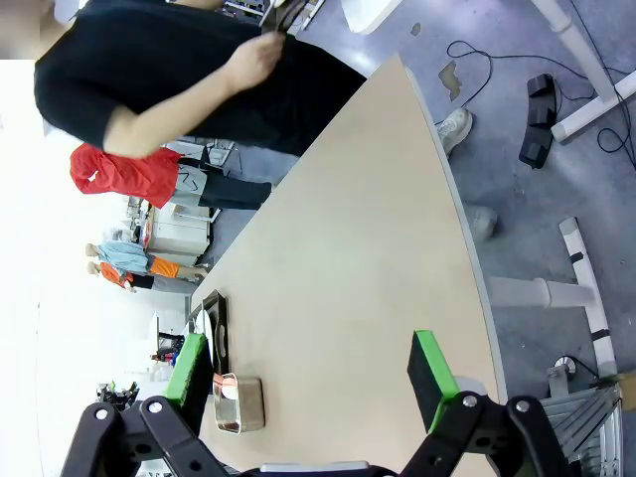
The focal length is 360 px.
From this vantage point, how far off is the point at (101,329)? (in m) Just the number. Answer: 4.06
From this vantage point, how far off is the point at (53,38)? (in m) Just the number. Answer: 0.51
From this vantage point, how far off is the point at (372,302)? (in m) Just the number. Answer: 0.43
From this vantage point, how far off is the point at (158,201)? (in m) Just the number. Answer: 2.37
